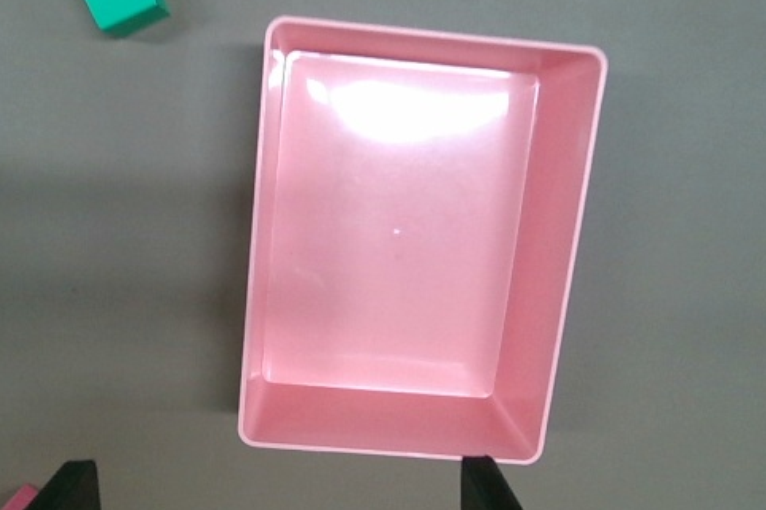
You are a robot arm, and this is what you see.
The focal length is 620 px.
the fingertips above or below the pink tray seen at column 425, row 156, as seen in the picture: below
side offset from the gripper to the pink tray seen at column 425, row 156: right 10 cm
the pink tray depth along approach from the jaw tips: 38 cm
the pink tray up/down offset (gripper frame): up 9 cm
